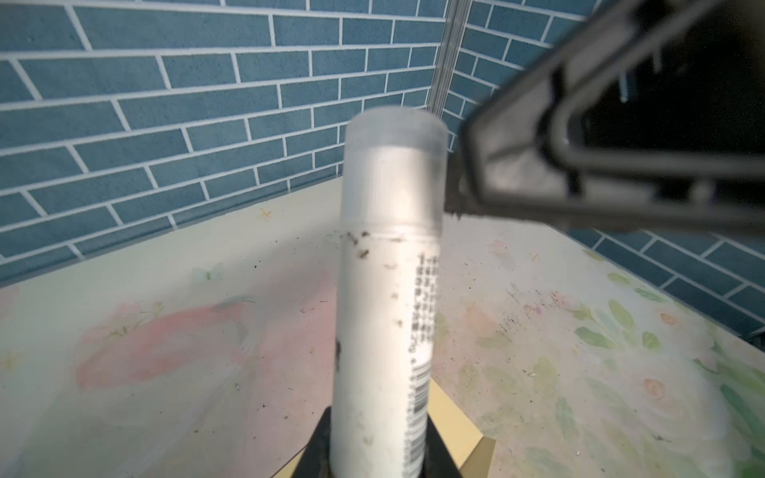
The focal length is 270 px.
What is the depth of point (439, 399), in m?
0.304
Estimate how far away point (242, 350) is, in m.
0.317
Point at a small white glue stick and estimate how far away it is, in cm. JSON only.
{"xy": [394, 175], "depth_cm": 5.7}
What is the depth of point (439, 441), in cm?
7.4
